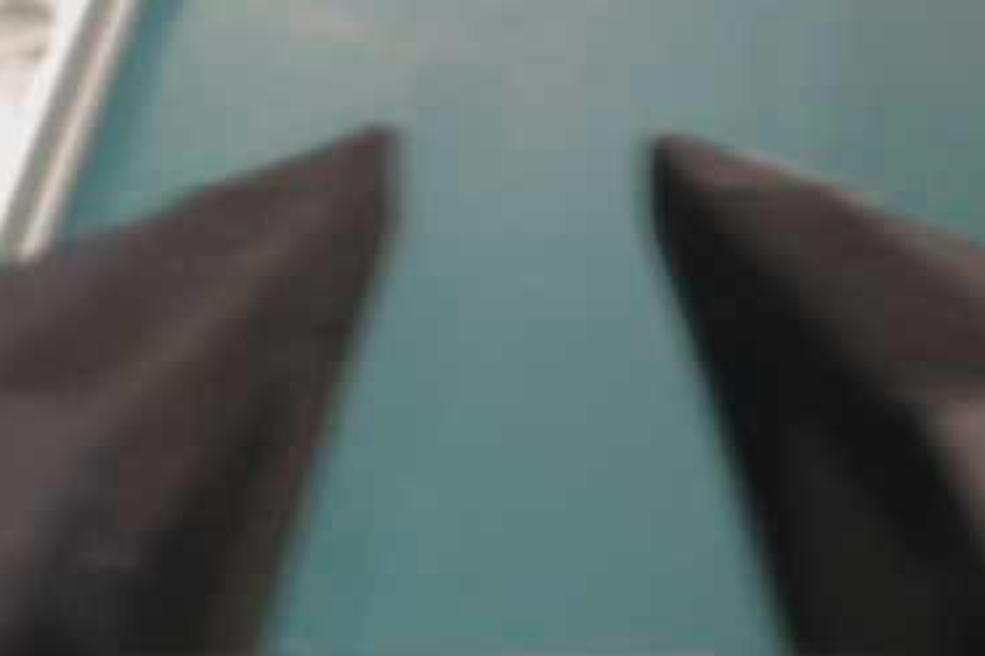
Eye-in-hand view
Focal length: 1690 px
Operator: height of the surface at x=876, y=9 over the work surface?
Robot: Approx. 0.000 m.
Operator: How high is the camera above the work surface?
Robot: Approx. 0.248 m.
